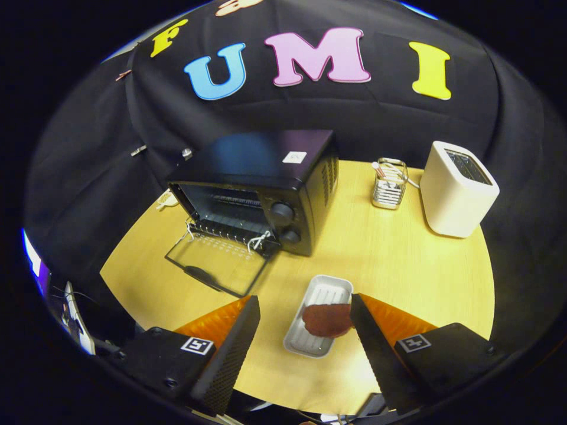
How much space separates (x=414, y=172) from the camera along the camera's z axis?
508 mm

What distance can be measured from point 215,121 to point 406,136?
830 mm

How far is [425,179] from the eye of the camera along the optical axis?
0.405 meters

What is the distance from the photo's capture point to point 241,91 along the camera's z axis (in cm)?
63.4

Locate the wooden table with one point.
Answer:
[393, 260]

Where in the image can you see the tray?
(303, 339)

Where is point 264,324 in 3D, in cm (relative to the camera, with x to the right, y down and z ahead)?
(-3.9, 22.7, 28.8)

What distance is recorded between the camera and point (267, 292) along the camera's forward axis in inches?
13.30

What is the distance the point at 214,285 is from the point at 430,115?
0.899 meters

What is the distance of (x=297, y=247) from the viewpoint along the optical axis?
358mm

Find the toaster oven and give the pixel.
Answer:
[260,189]

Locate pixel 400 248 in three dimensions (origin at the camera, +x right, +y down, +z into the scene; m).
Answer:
(0.241, 0.085, 0.341)

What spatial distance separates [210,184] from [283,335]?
1.062ft

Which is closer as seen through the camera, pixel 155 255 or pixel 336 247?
pixel 336 247

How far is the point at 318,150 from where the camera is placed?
0.320 metres

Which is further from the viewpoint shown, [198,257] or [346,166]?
[346,166]

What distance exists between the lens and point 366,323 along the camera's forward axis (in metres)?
0.095

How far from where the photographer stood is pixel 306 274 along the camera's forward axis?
0.350 metres

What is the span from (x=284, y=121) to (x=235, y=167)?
0.503 metres

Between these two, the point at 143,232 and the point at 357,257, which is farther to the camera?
the point at 143,232
